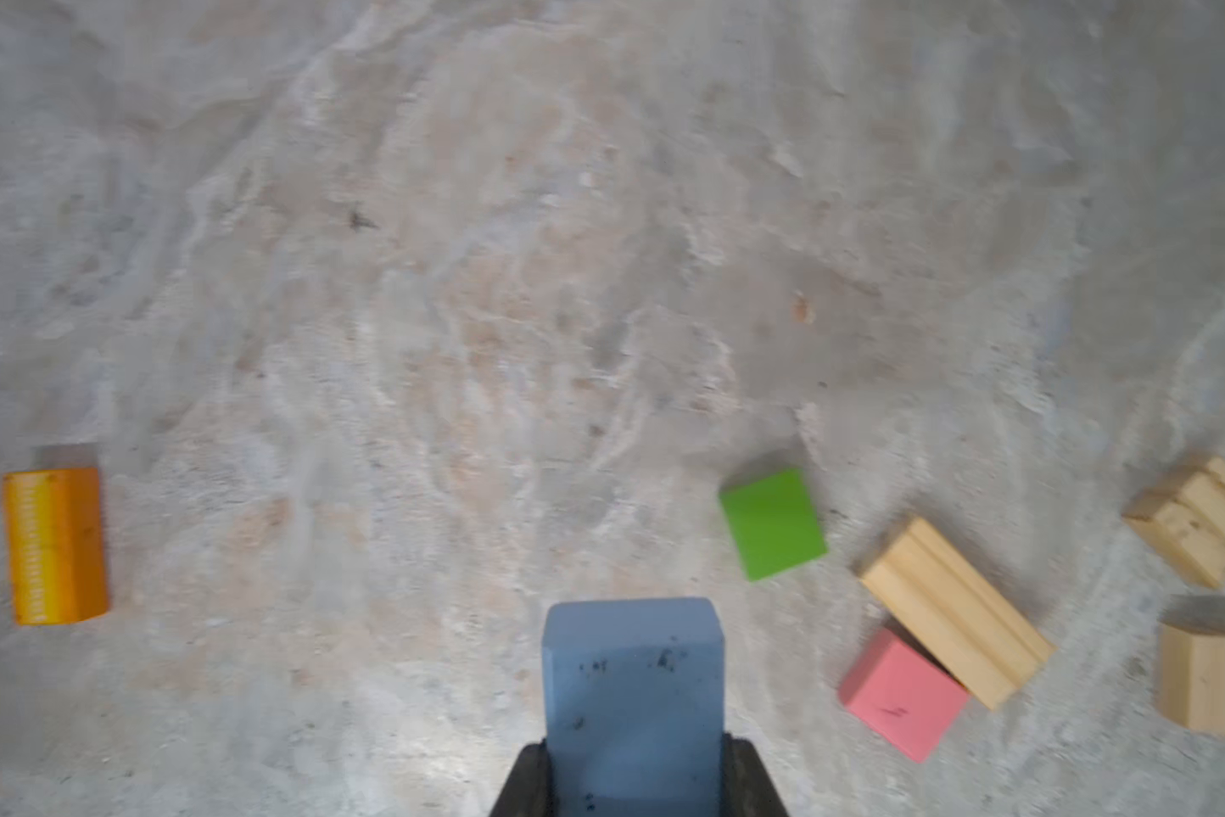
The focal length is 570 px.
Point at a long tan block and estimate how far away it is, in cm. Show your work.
Location: (954, 611)
Endpoints: (886, 545), (1024, 682)
Size in the image = sqrt((1024 - 886)^2 + (682 - 545)^2) = 194 px
Real size ≈ 6.3 cm
Distance from the camera = focal length * real size / size in the image = 570 * 6.3 / 194 = 18.5 cm
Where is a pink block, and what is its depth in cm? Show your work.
Location: (902, 696)
Endpoints: (875, 731), (928, 661)
Size in the image = sqrt((928 - 875)^2 + (731 - 661)^2) = 88 px
Real size ≈ 2.9 cm
Distance from the camera = focal length * real size / size in the image = 570 * 2.9 / 88 = 18.8 cm
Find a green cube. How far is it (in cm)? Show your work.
Location: (772, 523)
Endpoints: (758, 479), (789, 569)
Size in the image = sqrt((789 - 758)^2 + (569 - 479)^2) = 95 px
Real size ≈ 3.2 cm
Distance from the camera = focal length * real size / size in the image = 570 * 3.2 / 95 = 19.2 cm
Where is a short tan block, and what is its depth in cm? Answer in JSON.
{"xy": [1224, 668], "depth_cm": 18.6}
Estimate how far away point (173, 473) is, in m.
0.24
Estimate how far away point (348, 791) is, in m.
0.23
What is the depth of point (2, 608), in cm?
24.9
